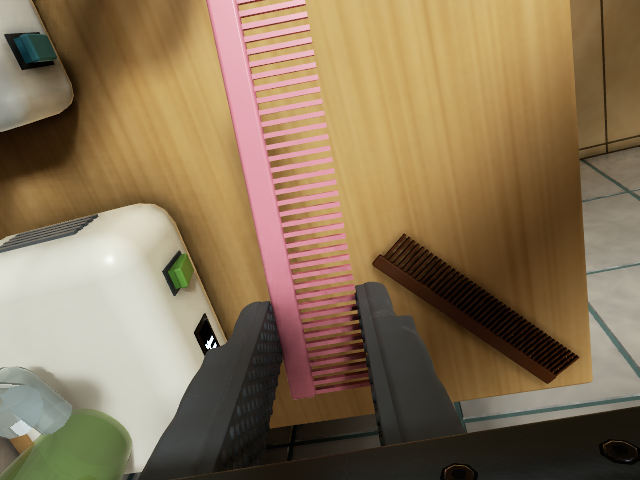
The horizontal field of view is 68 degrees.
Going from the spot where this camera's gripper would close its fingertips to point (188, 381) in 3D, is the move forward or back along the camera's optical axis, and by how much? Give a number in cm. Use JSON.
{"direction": "forward", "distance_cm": 11.6}

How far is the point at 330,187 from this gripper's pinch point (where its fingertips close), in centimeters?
14.8

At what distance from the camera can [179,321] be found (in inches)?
11.65

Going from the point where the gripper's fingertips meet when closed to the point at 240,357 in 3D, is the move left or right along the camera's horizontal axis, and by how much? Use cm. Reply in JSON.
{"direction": "left", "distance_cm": 2.2}

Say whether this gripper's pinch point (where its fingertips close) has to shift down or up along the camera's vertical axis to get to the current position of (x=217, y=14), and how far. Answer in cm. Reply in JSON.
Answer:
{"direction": "up", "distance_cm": 10.5}

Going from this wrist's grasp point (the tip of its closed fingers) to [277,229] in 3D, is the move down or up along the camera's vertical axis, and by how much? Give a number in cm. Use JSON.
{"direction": "up", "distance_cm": 3.5}

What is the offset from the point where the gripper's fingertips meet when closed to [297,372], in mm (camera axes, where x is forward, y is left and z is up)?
(1, 8, -20)

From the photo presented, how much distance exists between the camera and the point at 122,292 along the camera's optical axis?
0.266 metres

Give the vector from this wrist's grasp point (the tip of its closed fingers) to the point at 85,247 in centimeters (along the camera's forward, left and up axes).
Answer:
(8.1, 12.9, 2.7)

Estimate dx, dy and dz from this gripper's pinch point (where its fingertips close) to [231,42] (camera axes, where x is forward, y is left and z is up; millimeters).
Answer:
(-25, 29, 97)

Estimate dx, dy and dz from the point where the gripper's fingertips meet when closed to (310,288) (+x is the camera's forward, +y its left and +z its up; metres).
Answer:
(0.167, 0.006, -0.004)

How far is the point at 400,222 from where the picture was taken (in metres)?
0.322

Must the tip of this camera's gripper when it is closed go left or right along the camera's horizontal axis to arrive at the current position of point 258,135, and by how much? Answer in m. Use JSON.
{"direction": "left", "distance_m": 0.021}

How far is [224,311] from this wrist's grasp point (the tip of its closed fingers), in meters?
0.198

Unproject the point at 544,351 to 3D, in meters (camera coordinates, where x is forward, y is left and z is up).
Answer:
(0.356, -0.168, -0.083)

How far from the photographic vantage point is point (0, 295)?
27.2 cm

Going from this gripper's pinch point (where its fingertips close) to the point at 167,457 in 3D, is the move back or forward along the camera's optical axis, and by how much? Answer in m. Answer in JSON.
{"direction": "back", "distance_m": 0.087}

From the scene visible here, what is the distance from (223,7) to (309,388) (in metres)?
0.140
